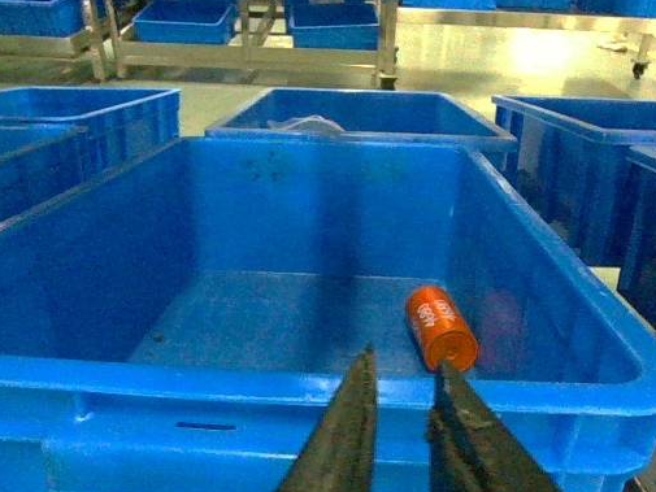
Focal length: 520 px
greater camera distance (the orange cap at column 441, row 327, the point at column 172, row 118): point at column 172, row 118
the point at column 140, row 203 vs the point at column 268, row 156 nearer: point at column 140, row 203
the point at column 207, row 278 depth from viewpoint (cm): 58.7
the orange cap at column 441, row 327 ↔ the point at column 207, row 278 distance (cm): 27.8
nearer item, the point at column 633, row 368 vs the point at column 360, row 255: point at column 633, row 368
